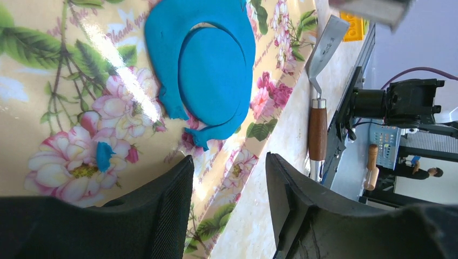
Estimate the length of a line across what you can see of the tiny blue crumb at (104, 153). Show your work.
True size ≈ 1.3 cm
Edges: (103, 172), (106, 143)
Size in the image = √((106 - 103)² + (172 - 143)²) = 29 px
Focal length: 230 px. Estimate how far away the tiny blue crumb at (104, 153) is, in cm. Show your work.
Distance from the camera = focal length · true size / size in the image = 230 · 1.3 / 29 = 10.3 cm
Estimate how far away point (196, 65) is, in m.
0.138
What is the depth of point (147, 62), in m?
0.118
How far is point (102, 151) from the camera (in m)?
0.106
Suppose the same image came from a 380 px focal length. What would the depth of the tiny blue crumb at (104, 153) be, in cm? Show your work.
Distance from the camera = focal length · true size / size in the image = 380 · 1.3 / 29 = 17.0 cm
